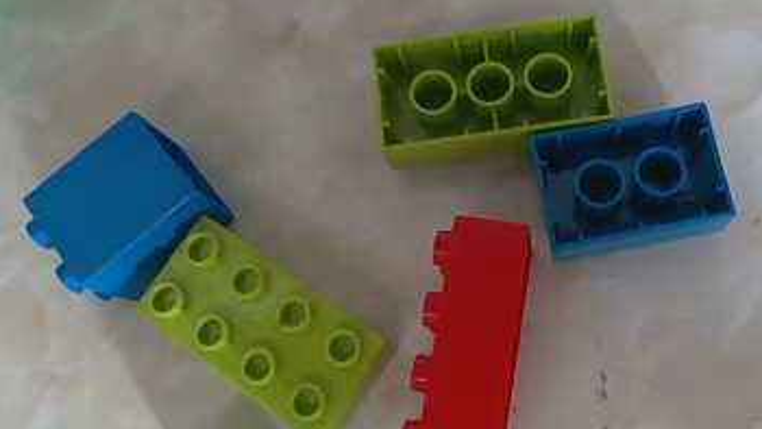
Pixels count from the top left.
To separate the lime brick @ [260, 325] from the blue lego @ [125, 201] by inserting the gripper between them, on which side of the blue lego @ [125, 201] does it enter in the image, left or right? Right.
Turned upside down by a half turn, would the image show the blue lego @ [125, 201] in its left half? No.
